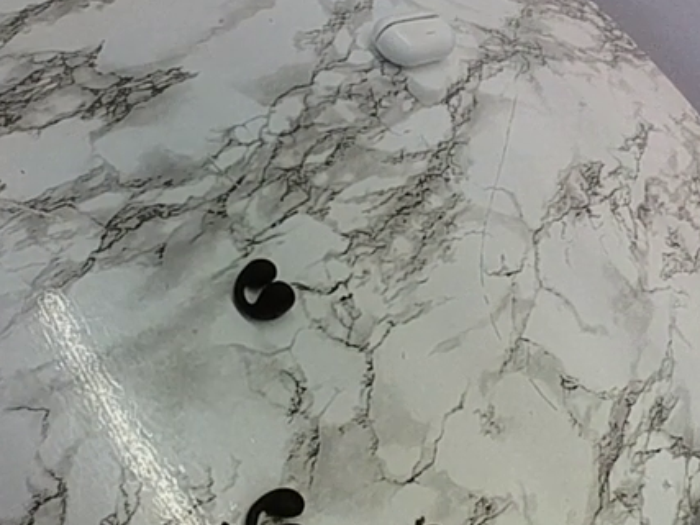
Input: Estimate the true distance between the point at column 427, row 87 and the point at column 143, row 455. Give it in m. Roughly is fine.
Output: 0.28
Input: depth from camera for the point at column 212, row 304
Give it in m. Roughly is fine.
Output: 0.22
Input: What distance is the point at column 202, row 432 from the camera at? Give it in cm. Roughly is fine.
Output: 20
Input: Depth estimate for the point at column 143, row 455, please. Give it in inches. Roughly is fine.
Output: 7
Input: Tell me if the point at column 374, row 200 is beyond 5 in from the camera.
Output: yes
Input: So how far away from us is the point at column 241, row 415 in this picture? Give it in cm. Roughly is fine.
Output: 21
